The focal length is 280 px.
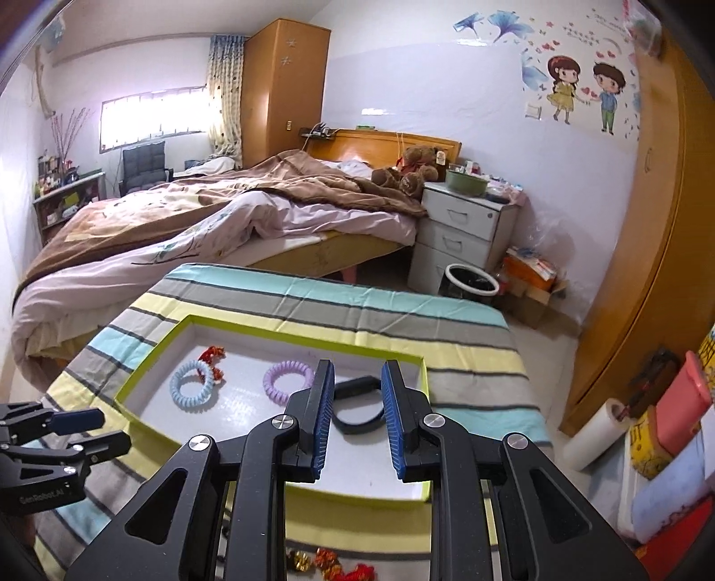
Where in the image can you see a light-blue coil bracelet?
(192, 385)

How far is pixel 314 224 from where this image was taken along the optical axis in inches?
38.49

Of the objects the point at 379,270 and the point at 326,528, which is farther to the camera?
the point at 379,270

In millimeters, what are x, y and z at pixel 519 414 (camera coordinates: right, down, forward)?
(179, 124, 242)

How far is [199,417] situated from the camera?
0.696ft

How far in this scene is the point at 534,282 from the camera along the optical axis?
1179 mm

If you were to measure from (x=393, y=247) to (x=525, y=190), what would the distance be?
0.857 m

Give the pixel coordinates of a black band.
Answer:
(358, 423)

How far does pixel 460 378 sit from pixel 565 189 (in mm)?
1450

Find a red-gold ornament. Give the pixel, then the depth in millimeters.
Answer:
(212, 353), 274 millimeters

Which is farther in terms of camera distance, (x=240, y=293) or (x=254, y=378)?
(x=240, y=293)

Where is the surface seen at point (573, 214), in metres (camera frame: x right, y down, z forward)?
(1.174, -0.460, 1.082)

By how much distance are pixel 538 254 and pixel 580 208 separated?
38.5cm

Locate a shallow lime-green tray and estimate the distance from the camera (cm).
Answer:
[148,367], 22.2 cm

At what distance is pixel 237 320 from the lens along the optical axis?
0.344 metres

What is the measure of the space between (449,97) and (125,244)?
74.64 inches

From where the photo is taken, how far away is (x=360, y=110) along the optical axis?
1.883 m

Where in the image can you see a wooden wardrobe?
[648, 268]

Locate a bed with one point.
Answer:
[201, 215]

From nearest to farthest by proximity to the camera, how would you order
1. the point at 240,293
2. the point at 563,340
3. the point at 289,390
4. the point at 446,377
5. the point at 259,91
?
1. the point at 289,390
2. the point at 446,377
3. the point at 240,293
4. the point at 563,340
5. the point at 259,91

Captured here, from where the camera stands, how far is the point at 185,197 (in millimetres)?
1144

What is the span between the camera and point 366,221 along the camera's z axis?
1.077 meters

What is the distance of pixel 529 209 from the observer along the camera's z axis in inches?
49.01
